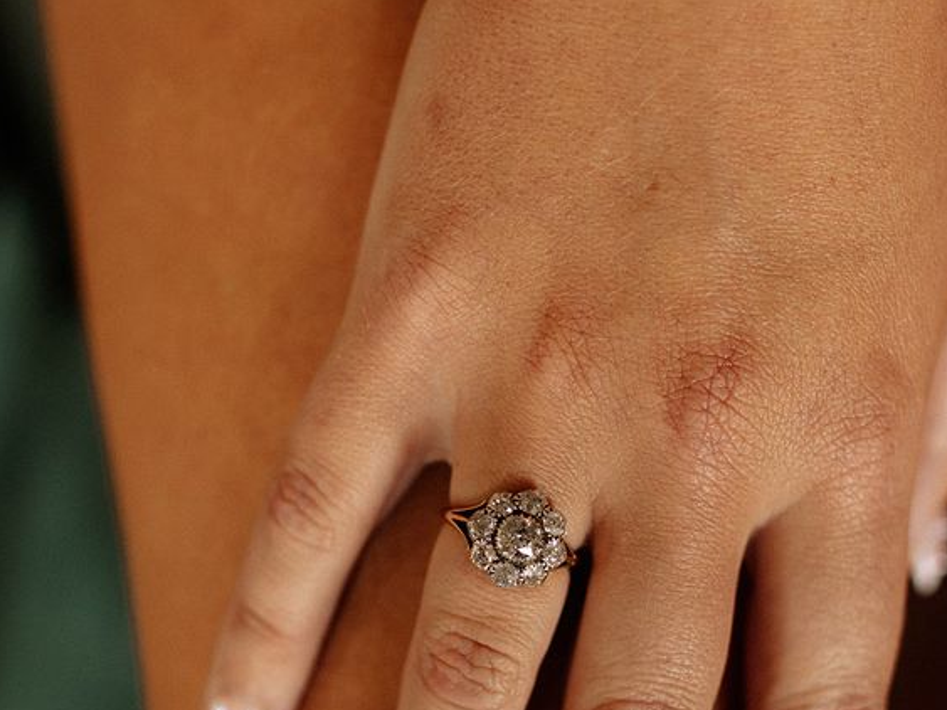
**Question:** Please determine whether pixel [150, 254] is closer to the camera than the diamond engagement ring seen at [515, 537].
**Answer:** no

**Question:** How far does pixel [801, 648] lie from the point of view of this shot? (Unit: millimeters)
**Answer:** 286 mm

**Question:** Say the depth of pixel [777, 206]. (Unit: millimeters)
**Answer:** 280 mm

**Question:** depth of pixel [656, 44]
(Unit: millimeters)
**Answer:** 283 mm

